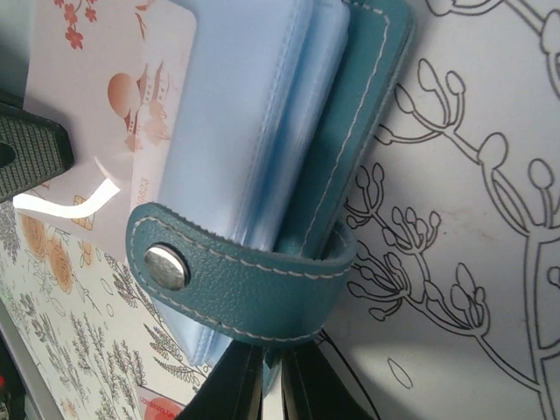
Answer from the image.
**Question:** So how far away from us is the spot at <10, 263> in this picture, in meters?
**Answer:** around 0.271 m

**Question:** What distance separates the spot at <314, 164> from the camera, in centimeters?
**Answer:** around 7.4 cm

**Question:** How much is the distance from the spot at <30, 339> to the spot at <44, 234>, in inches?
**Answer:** around 4.5 in

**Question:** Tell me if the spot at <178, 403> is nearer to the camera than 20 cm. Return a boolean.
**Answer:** true

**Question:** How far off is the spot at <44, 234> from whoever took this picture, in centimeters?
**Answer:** around 21.0 cm

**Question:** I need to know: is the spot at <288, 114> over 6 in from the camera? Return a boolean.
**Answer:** false

